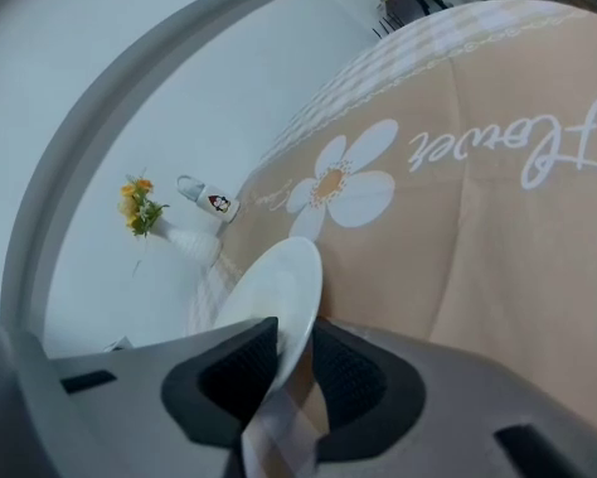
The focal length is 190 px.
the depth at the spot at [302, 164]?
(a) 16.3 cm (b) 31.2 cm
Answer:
(b)
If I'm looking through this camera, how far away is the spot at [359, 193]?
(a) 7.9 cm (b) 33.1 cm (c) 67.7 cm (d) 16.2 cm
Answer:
(d)
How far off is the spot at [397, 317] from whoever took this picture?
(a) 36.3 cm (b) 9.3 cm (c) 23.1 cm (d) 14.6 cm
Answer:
(b)
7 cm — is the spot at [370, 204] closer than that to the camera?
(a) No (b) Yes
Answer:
(a)
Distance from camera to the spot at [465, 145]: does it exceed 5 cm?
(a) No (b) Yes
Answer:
(b)
